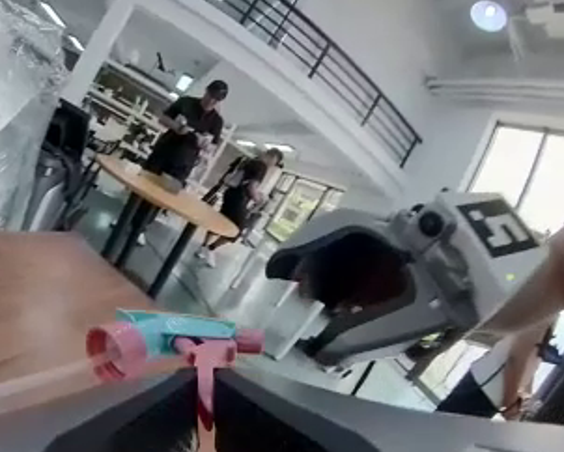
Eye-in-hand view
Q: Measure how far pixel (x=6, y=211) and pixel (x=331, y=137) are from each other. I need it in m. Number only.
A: 4.14
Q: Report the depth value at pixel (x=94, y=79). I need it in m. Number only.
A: 2.72
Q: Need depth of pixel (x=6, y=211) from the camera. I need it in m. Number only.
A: 0.49
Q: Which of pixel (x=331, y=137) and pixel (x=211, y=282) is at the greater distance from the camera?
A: pixel (x=331, y=137)
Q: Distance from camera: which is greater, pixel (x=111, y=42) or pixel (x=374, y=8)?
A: pixel (x=374, y=8)
